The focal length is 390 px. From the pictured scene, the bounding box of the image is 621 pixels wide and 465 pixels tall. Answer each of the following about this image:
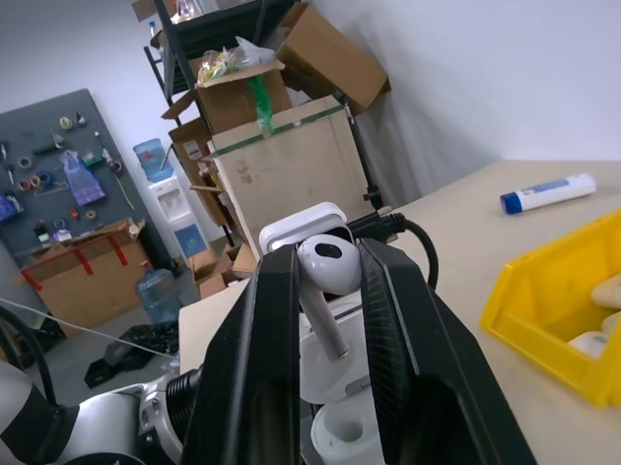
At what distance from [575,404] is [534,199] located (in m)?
0.437

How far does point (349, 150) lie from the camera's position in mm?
1242

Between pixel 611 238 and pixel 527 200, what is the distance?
26.7 cm

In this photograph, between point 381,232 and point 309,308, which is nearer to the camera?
point 309,308

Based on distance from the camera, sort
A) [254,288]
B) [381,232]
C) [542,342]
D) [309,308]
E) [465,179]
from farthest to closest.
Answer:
[465,179] > [542,342] > [381,232] > [309,308] > [254,288]

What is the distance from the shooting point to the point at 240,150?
1120mm

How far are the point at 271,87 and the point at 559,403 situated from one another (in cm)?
102.9

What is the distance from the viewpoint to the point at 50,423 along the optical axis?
0.800 ft

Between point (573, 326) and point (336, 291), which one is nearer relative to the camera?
point (336, 291)

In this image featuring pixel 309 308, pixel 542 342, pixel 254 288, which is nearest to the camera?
pixel 254 288

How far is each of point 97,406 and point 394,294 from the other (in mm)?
278

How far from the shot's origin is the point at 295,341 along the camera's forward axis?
0.064 meters

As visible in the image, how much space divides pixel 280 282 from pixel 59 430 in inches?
10.14

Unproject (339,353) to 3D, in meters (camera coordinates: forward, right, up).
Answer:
(0.122, 0.009, -0.038)

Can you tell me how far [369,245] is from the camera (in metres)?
0.094

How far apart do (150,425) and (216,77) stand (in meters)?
0.908

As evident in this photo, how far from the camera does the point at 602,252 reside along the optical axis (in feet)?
1.259

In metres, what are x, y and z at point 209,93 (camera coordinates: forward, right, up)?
(1.056, -0.276, 0.381)

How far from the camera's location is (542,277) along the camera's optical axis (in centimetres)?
36.7

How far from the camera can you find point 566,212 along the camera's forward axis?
1.938 ft

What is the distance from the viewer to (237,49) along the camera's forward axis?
39.65 inches

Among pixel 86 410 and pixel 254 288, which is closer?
pixel 254 288

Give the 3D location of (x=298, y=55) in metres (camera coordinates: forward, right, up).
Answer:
(1.085, -0.035, 0.495)
